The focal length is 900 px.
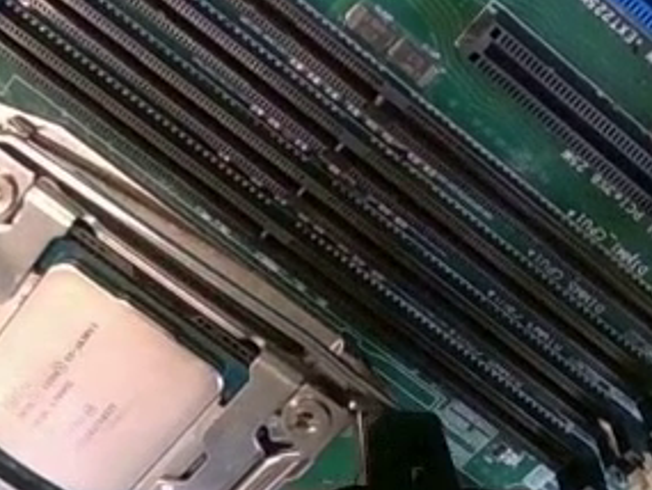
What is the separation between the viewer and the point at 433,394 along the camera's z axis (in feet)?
0.555

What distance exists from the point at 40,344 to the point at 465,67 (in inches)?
3.51

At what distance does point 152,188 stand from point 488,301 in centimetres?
6.2

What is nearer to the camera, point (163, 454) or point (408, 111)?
point (408, 111)

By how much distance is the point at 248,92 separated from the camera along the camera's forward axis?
0.144 m

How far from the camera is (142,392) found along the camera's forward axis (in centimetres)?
16.5

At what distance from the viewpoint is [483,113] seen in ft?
0.483

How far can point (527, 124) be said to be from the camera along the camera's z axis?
148 millimetres

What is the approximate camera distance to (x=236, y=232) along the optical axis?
0.514ft

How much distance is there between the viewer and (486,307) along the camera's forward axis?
159mm

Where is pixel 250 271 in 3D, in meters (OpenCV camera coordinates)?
(-0.013, 0.005, 0.160)

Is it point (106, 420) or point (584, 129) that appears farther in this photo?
point (106, 420)

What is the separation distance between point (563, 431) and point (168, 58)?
9.7 centimetres

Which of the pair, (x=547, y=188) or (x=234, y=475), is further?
(x=234, y=475)

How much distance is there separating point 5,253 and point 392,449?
2.92 inches

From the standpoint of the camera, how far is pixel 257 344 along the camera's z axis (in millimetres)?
163

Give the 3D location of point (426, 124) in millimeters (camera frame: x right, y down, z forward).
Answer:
(16, -19, 144)

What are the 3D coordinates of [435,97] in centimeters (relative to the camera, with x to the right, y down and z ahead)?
(1.8, -2.4, 14.6)

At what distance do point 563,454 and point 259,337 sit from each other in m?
0.060

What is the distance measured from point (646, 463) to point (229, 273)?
0.079m

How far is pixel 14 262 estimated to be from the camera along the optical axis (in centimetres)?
15.6
